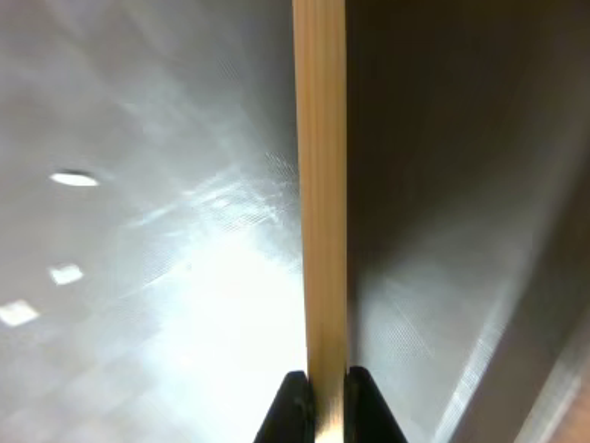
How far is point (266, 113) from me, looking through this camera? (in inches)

Maybe 4.0 inches.

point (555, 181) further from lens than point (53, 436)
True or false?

False.

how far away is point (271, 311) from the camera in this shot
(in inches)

Close to 4.7 inches.

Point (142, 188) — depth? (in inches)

Approximately 4.4 inches.

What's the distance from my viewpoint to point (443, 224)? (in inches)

It's 4.1 inches away.

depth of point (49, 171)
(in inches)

4.4 inches or so.

